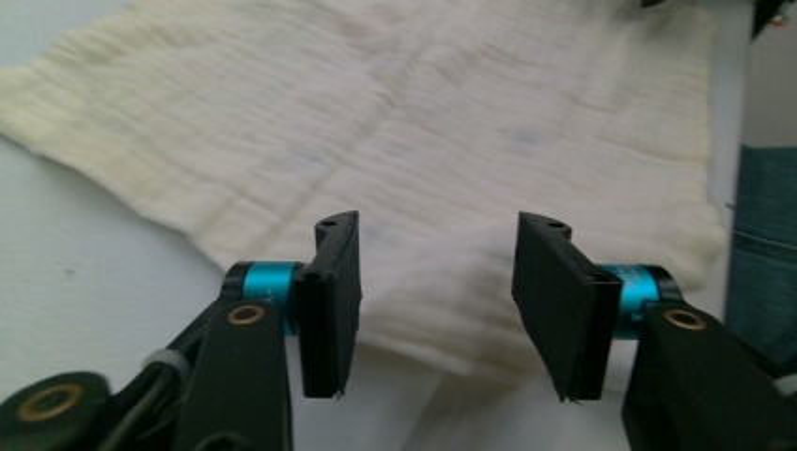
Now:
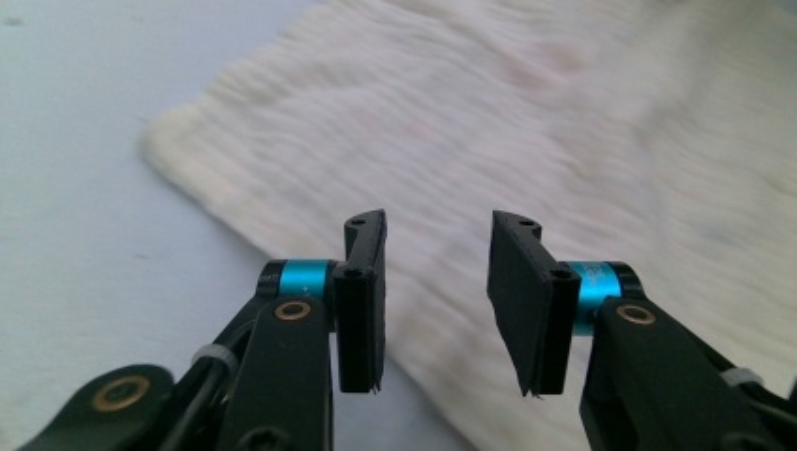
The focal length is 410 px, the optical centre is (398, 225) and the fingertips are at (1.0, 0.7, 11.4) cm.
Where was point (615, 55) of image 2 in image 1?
[434, 10]
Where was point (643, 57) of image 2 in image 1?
[459, 10]
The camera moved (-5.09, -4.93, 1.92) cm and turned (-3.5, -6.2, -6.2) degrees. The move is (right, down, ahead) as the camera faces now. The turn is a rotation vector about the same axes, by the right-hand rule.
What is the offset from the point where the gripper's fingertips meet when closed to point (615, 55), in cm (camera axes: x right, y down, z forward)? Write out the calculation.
Match in image 1: (434, 10)
Lens distortion: small
Without the rotation = (434, 10) rotated by (3.5, 6.2, 6.2) degrees = (507, -20)
Shift in x = 507 - 615 = -108 px
Pixels from centre = 507 - 398 = 109 px
Depth = (focal length × move right - pixels from centre × move ahead) / shift = (410 × (-5.09) - 109 × 1.92) / (-108) = (-2086.9 - 209.28) / (-108) = -2296.18 / (-108) = 21.3 cm
Right of the camera ≈ 11.4 cm
Down from the camera ≈ -9.0 cm
From the fingertips = (right, down, depth) - fingertips = (11.4, -9.0, 21.3) - (1.0, 0.7, 11.4) = (10.4, -9.7, 9.9) cm
Between the fingers? no
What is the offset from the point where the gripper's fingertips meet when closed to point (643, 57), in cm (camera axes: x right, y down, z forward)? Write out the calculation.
Match in image 1: (459, 10)
Lens distortion: small
Without the rotation = (459, 10) rotated by (3.5, 6.2, 6.2) degrees = (534, -18)
Shift in x = 534 - 643 = -109 px
Pixels from centre = 534 - 398 = 136 px
Depth = (focal length × move right - pixels from centre × move ahead) / shift = (410 × (-5.09) - 136 × 1.92) / (-109) = (-2086.9 - 261.12) / (-109) = -2348.02 / (-109) = 21.5 cm
Right of the camera ≈ 13.0 cm
Down from the camera ≈ -9.0 cm
From the fingertips = (right, down, depth) - fingertips = (13.0, -9.0, 21.5) - (1.0, 0.7, 11.4) = (12.0, -9.7, 10.1) cm
Between the fingers? no
